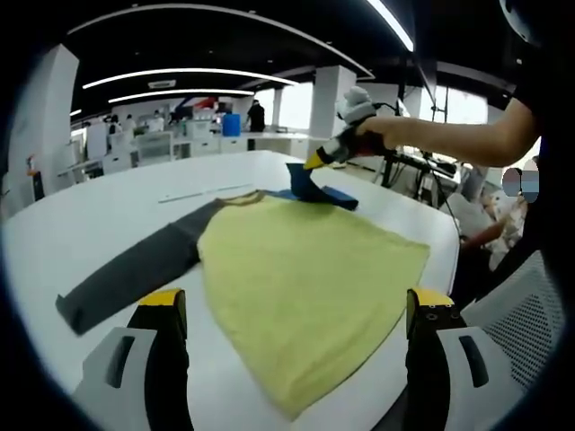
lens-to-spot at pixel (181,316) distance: 7.9 centimetres
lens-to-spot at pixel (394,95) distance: 386.9 centimetres
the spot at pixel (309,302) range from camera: 20.6 centimetres
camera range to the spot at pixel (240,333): 15.8 centimetres
